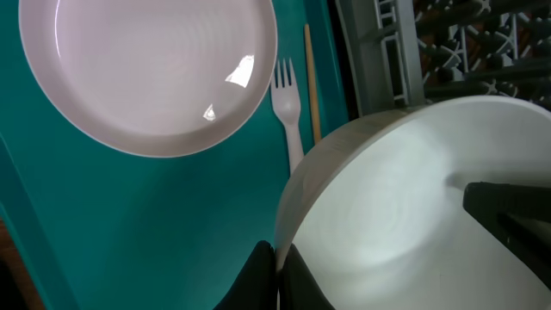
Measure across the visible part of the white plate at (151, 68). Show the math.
True size: about 17.4 cm
Edges: (35, 78), (269, 78)
Size in the image = 269 - 35 = 234 px
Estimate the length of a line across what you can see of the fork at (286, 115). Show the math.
True size: about 2.0 cm
Edges: (278, 117), (300, 113)
Size in the image = sqrt((300 - 278)^2 + (117 - 113)^2) = 22 px
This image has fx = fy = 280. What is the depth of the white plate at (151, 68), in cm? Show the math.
Depth = focal length * true size / size in the image = 280 * 17.4 / 234 = 20.8 cm
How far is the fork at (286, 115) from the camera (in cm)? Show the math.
Depth = focal length * true size / size in the image = 280 * 2.0 / 22 = 25.5 cm
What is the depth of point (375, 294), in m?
0.14
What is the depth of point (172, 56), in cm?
23.0
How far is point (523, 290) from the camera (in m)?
0.12
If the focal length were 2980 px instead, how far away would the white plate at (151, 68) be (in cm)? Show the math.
Depth = focal length * true size / size in the image = 2980 * 17.4 / 234 = 221.6 cm
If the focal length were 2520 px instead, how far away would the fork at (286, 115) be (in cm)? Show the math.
Depth = focal length * true size / size in the image = 2520 * 2.0 / 22 = 229.1 cm
